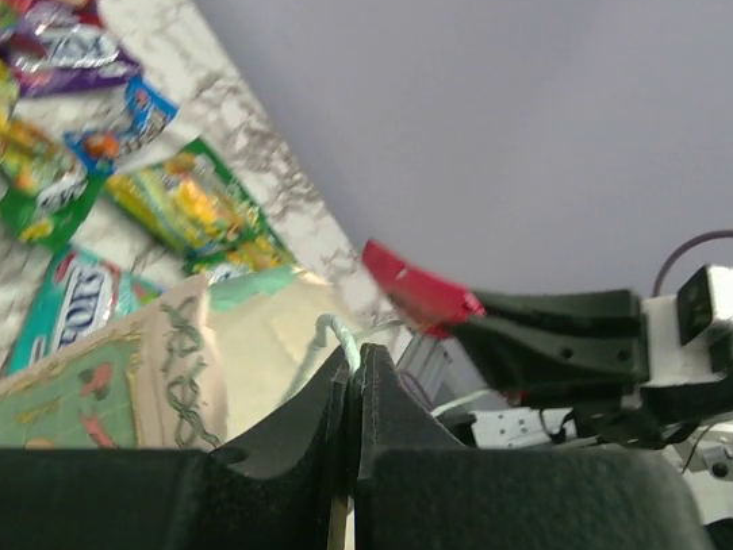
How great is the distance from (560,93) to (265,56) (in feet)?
1.411

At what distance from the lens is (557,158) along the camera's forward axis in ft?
2.337

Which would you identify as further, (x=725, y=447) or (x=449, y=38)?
(x=725, y=447)

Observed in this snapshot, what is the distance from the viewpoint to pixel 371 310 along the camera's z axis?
2.664 ft

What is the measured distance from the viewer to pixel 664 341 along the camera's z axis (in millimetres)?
323

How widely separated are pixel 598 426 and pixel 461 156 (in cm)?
47.0

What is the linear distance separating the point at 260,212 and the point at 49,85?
244mm

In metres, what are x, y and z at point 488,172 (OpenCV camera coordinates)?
(0.175, -0.146, 0.754)

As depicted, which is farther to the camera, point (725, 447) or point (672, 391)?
point (725, 447)

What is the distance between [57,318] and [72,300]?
0.060 feet

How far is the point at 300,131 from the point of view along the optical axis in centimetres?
83.0

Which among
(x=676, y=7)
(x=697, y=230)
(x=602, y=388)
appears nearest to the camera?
(x=602, y=388)

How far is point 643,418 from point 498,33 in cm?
51.2

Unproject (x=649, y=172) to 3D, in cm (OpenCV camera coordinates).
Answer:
(36.9, -13.4, 67.7)

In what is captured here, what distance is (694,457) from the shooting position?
83.9 cm

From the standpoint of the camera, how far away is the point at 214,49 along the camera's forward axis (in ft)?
2.518

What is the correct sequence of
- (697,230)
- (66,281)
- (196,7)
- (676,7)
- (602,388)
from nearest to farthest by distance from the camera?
(602,388)
(66,281)
(676,7)
(697,230)
(196,7)

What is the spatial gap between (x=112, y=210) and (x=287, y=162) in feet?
1.028

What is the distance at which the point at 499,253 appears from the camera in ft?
2.619

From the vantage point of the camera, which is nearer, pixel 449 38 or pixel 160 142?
pixel 160 142

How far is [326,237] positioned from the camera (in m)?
0.796

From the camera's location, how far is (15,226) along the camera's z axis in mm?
413

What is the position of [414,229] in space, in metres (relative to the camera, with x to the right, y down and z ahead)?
(0.075, -0.072, 0.831)
